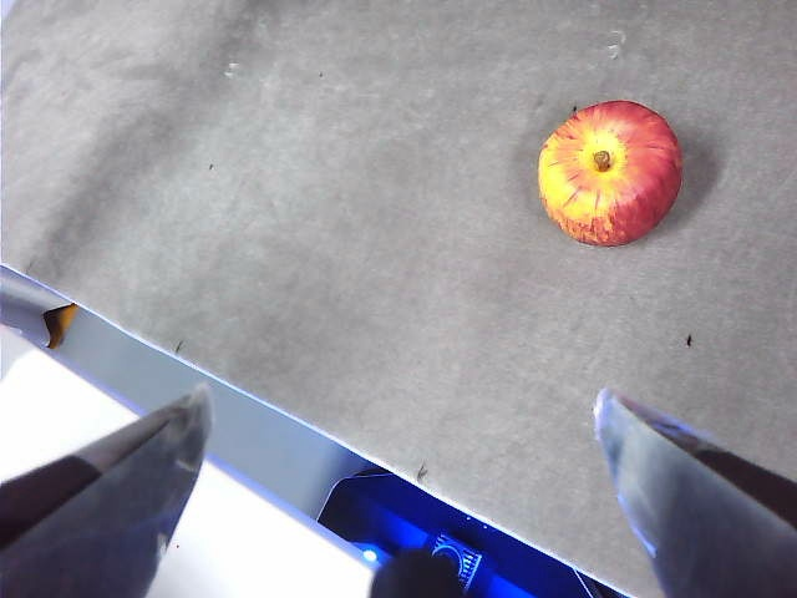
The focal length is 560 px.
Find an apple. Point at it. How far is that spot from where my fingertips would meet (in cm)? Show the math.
Where the fingertips would meet: at (407, 405), depth ≈ 13.4 cm
Apple: at (610, 165), depth ≈ 28.0 cm
Forward = object depth − fingertip depth = 28.0 − 13.4 = 14.6 cm
Right of the fingertips ≈ 10.1 cm
Down from the fingertips ≈ -9.2 cm
Straight-line distance = √(forward² + right² + down²) = √(14.6² + 10.1² + (-9.2)²) = 20.0 cm
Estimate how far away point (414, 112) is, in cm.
41.7
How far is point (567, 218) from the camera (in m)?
0.291
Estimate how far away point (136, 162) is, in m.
0.525
